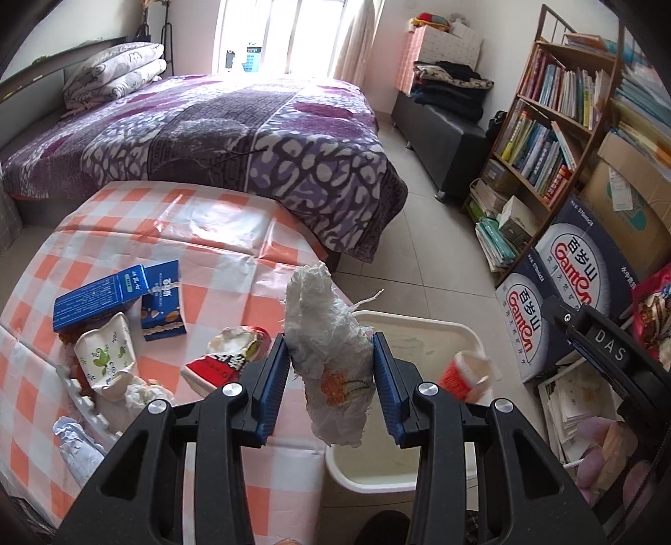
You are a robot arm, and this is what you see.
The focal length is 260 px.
Relative to the camera, is the point at 287,494 nearer than the point at 535,261?
(A) No (B) Yes
B
Relative to the camera, is the point at 463,417 nearer than the point at 482,330?
(A) No (B) Yes
B
Relative to the camera, is the point at 297,83 nearer than the point at 119,302?
(A) No (B) Yes
A
Estimate the camera's range to the point at 312,159.
(A) 47.0 centimetres (B) 23.2 centimetres
A
